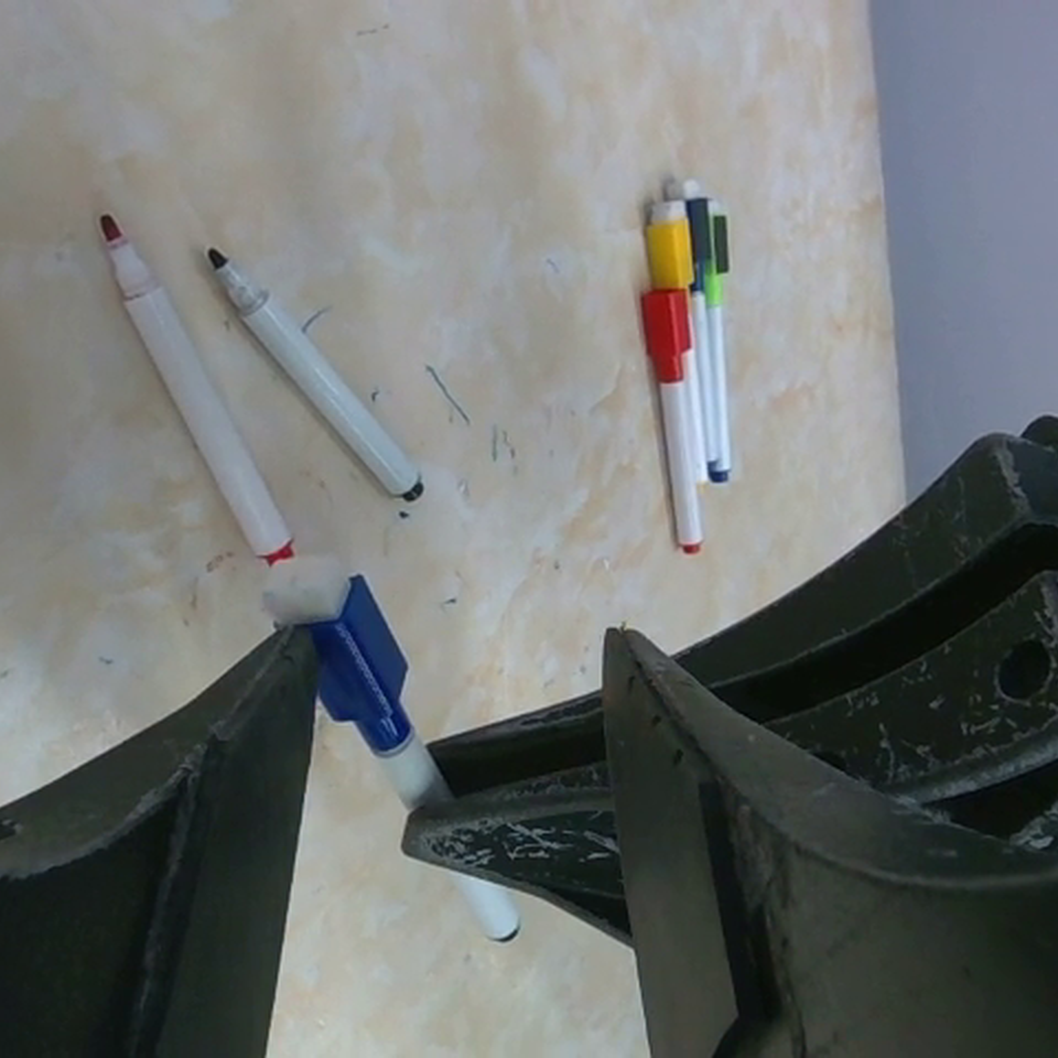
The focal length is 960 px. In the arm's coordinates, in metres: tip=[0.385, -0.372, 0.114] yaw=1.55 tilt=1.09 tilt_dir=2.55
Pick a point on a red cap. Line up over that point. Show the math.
Red cap: pixel (664, 303)
Spot straight below the gripper: (386, 642)
Error right in the picture ≈ 0.199 m
Error up in the picture ≈ 0.097 m
Picture right, in the arm's axes = (cos(yaw), sin(yaw)) = (cos(1.55), sin(1.55)) = (0.021, 1.000)
Picture up, in the arm's axes = (-sin(yaw), cos(yaw)) = (-1.000, 0.021)
Move = error right × picture right + error up × picture up = 0.199 × (0.021, 1.000) + 0.097 × (-1.000, 0.021) = (-0.093, 0.201) m
New position = tip + move = (0.385, -0.372) + (-0.093, 0.201) = (0.292, -0.171) m
Length of the move = √((-0.093)² + 0.201²) = 0.221 m
Already lined up (within 0.02 m)? 0.221 ≥ 0.02, so no
